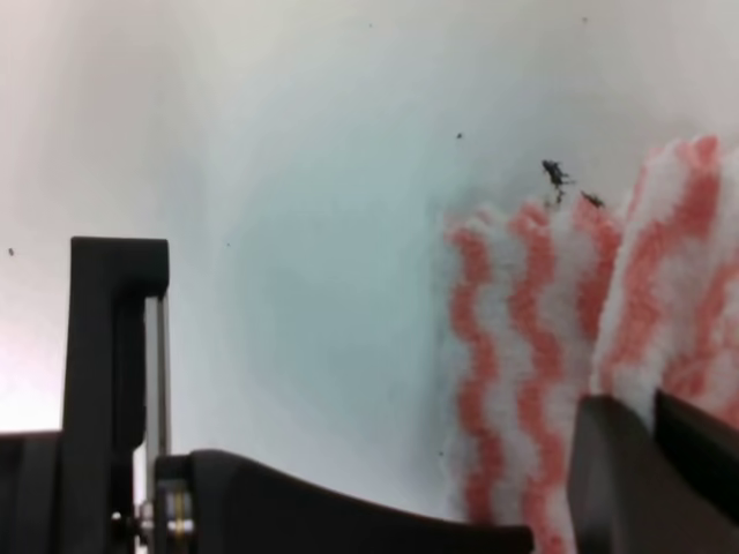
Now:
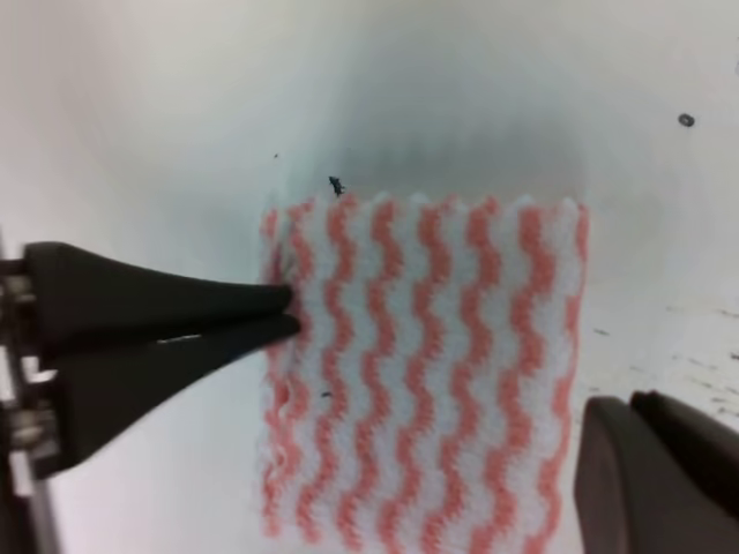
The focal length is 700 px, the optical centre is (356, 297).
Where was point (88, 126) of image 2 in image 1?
[196, 111]
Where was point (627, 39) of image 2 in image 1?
out of view
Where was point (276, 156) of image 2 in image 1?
[465, 136]
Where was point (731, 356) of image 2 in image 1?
out of view
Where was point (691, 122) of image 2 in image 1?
out of view
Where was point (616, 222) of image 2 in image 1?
out of view
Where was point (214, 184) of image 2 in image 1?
[372, 180]
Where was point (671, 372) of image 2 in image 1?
out of view
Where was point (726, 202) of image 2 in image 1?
out of view
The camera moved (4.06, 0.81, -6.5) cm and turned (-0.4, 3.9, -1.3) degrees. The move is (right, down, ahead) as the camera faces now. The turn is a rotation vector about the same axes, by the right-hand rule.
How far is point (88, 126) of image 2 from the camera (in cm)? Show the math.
Same point in image 1: (196, 111)
Lens distortion: small
Without the rotation = (196, 111) rotated by (0.4, -3.9, 1.3) degrees = (149, 98)
Parallax in x = 149 − 88 = 61 px
Pixels from centre = 149 − 356 = -207 px
Depth = (focal length × move right − pixels from centre × move ahead) ÷ parallax = (700 × 4.06 − (-207) × (-6.5)) ÷ 61 = (2842 − 1345.5) ÷ 61 = 1496.5 ÷ 61 = 24.5 cm
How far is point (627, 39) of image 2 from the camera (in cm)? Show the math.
Same point in image 1: out of view, so can't triangulate
Depth by eye ≈ 18.6 cm
